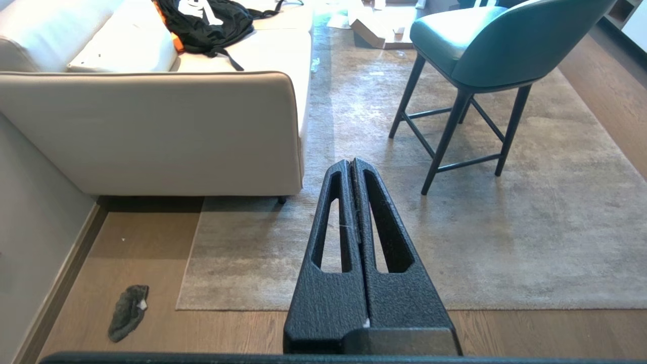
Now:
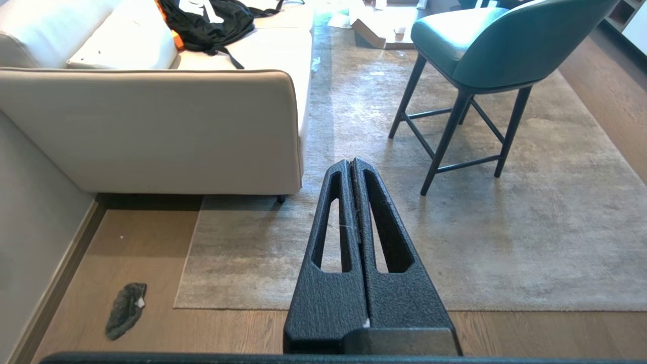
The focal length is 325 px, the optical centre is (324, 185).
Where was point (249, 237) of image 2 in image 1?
[250, 238]
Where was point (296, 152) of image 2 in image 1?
[296, 153]
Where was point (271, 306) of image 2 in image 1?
[273, 307]
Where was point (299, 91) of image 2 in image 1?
[299, 92]
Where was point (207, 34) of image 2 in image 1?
[206, 36]
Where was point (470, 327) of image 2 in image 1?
[472, 326]
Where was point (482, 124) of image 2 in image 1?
[483, 123]
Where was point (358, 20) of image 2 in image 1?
[357, 20]
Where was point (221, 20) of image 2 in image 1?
[220, 22]
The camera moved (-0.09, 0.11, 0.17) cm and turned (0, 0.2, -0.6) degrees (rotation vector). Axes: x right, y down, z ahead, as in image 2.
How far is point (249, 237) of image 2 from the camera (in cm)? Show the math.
Same point in image 1: (250, 238)
Lens distortion: small
Without the rotation = (250, 238) rotated by (0, -0.2, 0.6) degrees = (248, 237)
Parallax in x = 248 - 249 = -1 px, too small to triangulate
Estimated depth ~ 127.8 cm
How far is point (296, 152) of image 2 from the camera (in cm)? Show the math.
Same point in image 1: (296, 153)
Lens distortion: small
Without the rotation = (296, 153) rotated by (0, -0.2, 0.6) degrees = (295, 153)
Parallax in x = 295 - 296 = -1 px, too small to triangulate
Estimated depth ~ 106.5 cm
